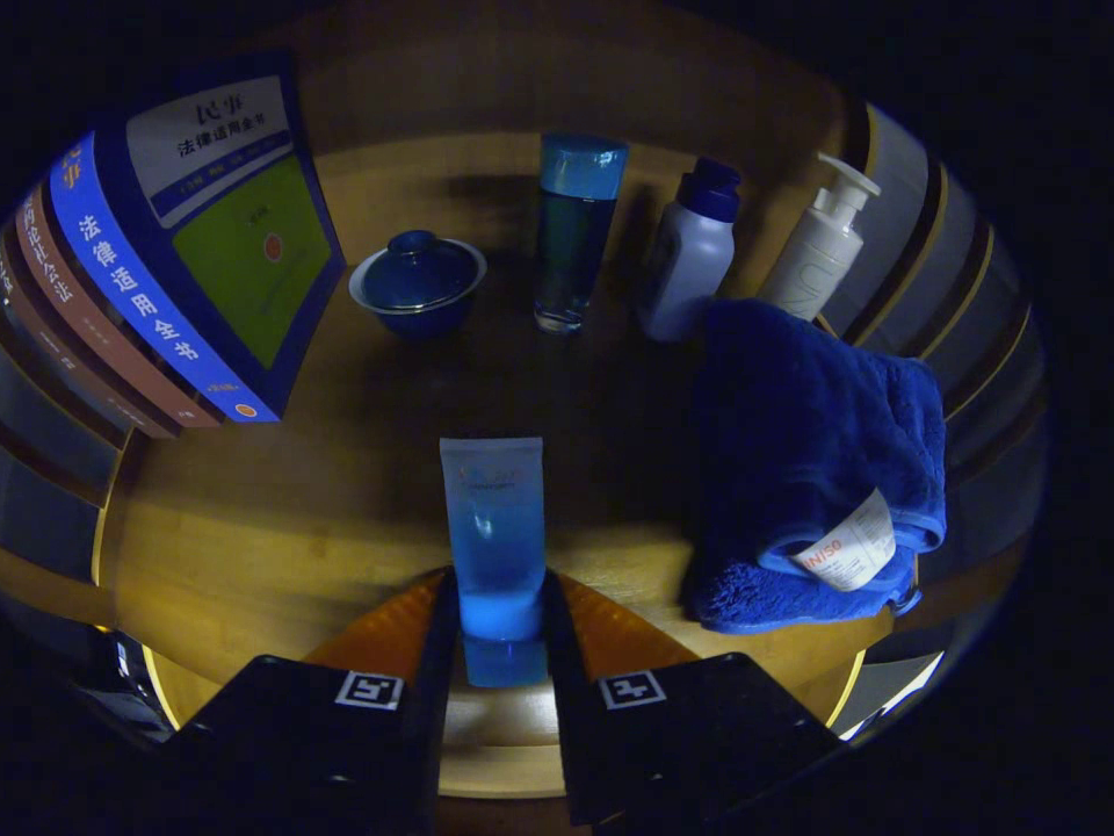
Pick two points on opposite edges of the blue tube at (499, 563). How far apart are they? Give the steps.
Physical span ≈ 3.2 cm
Endpoints: (454, 564), (546, 562)
Span in pixels = √((546 - 454)² + (564 - 562)²) = 92 px
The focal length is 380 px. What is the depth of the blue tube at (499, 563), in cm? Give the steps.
Depth = focal length × physical span / span in pixels = 380 × 3.2 / 92 = 13.2 cm
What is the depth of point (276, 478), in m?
0.17
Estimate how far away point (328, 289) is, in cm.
24.1
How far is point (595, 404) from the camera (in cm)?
19.9
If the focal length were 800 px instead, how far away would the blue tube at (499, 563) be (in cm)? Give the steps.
Depth = focal length × physical span / span in pixels = 800 × 3.2 / 92 = 27.8 cm
